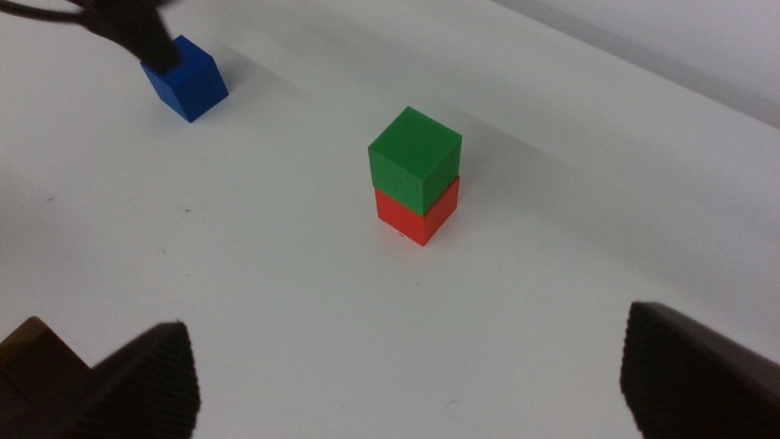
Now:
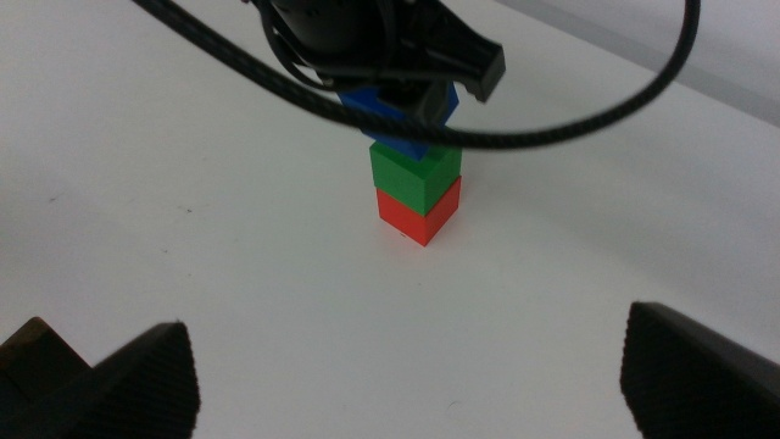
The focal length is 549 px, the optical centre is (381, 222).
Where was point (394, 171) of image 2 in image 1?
[392, 171]
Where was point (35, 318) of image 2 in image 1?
[33, 318]
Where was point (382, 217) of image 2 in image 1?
[380, 217]
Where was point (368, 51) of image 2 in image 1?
moved
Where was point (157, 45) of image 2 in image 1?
hidden
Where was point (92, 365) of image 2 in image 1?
[91, 365]
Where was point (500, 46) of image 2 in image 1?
moved
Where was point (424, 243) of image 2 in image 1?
[423, 243]
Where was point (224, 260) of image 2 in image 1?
[223, 260]
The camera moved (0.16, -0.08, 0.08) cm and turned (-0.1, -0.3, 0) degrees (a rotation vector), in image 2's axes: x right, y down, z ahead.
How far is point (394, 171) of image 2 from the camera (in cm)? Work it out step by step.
Match in image 1: (392, 171)
Lens distortion: small
With the camera's turn undone = (392, 171) rotated by (0.1, 0.3, 0) degrees = (395, 170)
Parallax in x = 395 - 394 = 1 px, too small to triangulate
Estimated depth ~ 40.3 cm
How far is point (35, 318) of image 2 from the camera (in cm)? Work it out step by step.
Match in image 1: (33, 318)
Lens distortion: small
With the camera's turn undone = (33, 318) rotated by (0.1, 0.3, 0) degrees = (37, 317)
Parallax in x = 37 - 35 = 2 px, too small to triangulate
Estimated depth ~ 44.7 cm
